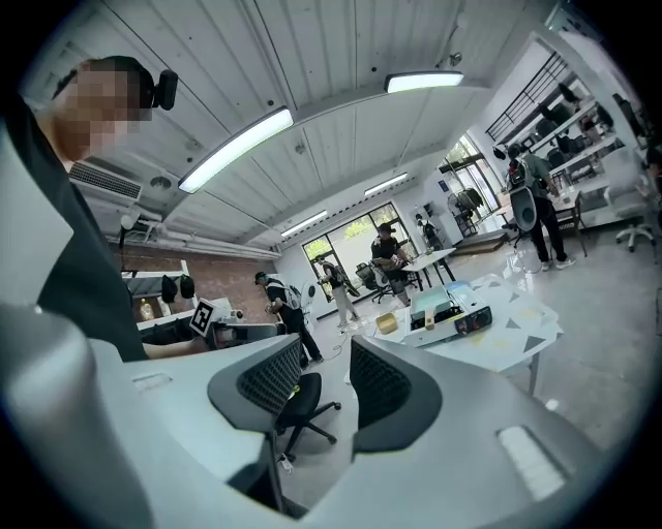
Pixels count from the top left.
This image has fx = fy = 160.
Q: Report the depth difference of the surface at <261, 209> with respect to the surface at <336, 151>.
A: In this image, the surface at <261, 209> is behind the surface at <336, 151> by roughly 0.59 m.
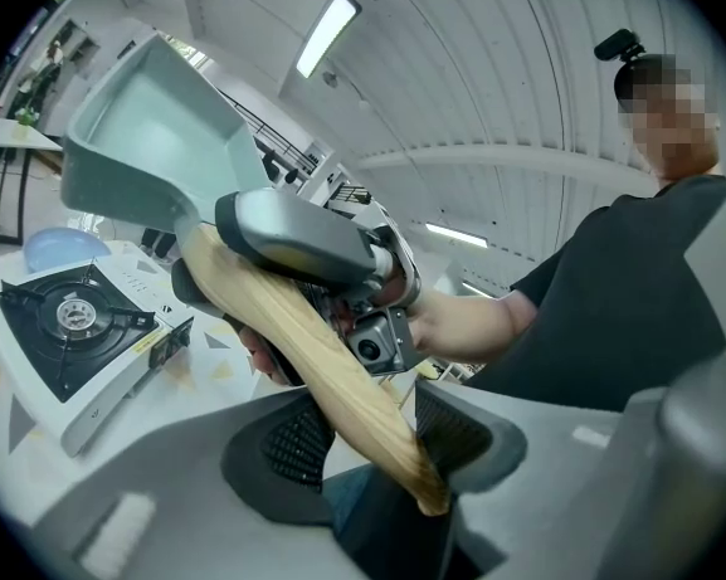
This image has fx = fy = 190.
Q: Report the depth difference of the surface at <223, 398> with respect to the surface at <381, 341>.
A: In this image, the surface at <223, 398> is behind the surface at <381, 341> by roughly 0.16 m.
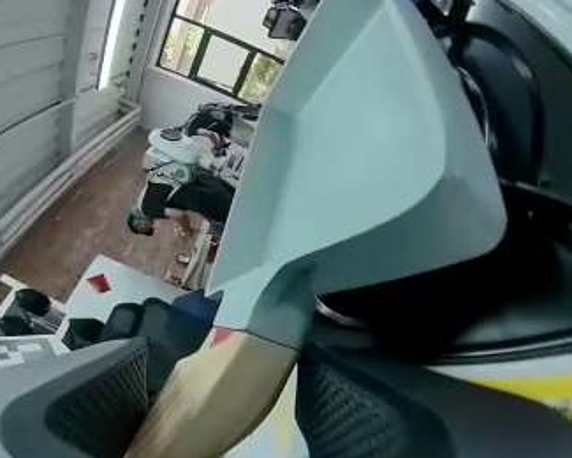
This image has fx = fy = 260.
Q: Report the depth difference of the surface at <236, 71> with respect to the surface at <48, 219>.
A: In this image, the surface at <236, 71> is behind the surface at <48, 219> by roughly 1.64 m.
